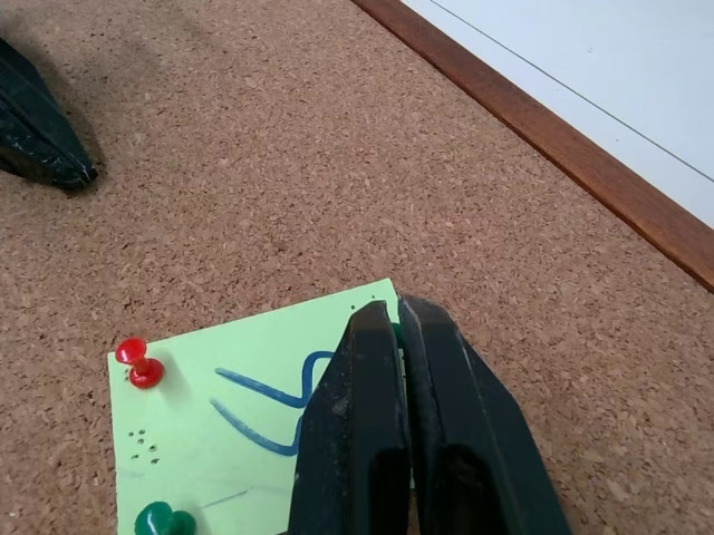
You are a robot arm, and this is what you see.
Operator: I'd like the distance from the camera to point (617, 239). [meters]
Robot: 0.133 meters
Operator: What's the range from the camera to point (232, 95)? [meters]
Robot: 0.173 meters
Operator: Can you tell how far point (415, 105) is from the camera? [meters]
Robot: 0.168 meters
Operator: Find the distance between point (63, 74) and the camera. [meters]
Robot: 0.183 meters
